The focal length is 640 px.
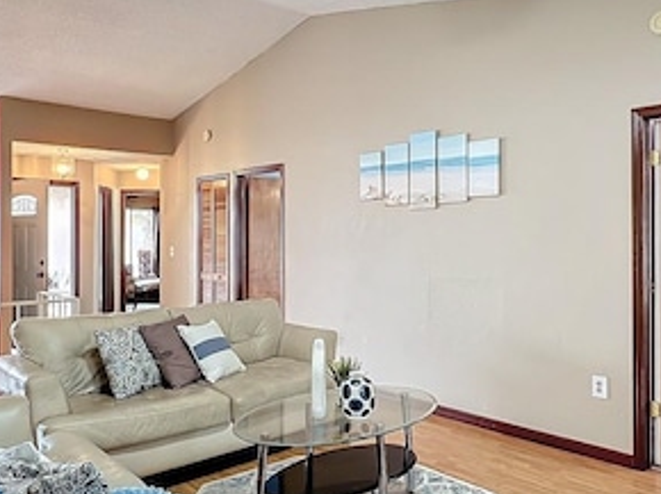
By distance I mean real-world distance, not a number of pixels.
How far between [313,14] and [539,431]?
3627mm

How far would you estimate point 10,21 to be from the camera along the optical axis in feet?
15.1

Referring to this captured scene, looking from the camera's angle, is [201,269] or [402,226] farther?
[201,269]

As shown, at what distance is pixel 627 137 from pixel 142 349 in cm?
293

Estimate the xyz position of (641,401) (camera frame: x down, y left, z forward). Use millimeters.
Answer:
(844, -1694, 3564)

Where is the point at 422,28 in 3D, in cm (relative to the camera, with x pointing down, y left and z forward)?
(-158, -65, 458)

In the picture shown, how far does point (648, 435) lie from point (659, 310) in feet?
2.27

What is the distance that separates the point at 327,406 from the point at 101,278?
20.8ft

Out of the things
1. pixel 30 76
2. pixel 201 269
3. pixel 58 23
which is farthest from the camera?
pixel 201 269

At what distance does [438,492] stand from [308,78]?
361 centimetres

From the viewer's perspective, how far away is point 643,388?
11.7 feet

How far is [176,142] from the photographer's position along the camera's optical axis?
727 centimetres

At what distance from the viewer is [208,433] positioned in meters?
3.36

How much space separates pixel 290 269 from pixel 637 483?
10.6ft

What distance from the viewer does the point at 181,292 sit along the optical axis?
7.21 metres

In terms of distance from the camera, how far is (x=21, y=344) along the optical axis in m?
3.26

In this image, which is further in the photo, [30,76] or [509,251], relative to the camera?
[30,76]

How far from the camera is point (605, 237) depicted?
3.69m

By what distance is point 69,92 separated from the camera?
20.0 ft

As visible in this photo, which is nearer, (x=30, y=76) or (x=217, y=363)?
(x=217, y=363)

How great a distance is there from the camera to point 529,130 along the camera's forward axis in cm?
400

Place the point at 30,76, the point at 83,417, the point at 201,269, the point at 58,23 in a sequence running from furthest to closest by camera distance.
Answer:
the point at 201,269, the point at 30,76, the point at 58,23, the point at 83,417

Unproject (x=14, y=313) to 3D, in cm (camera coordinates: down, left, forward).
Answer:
(67, 322, 640)
